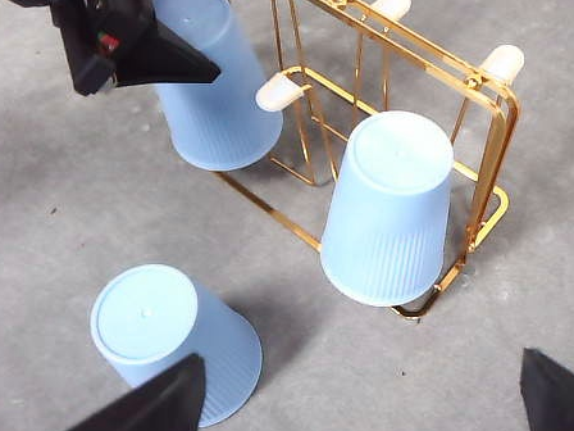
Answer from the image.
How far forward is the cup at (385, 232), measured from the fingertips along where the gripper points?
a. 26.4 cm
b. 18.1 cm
b. 18.1 cm
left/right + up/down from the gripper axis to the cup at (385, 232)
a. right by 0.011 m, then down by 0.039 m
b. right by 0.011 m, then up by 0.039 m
a. right by 0.011 m, then down by 0.039 m
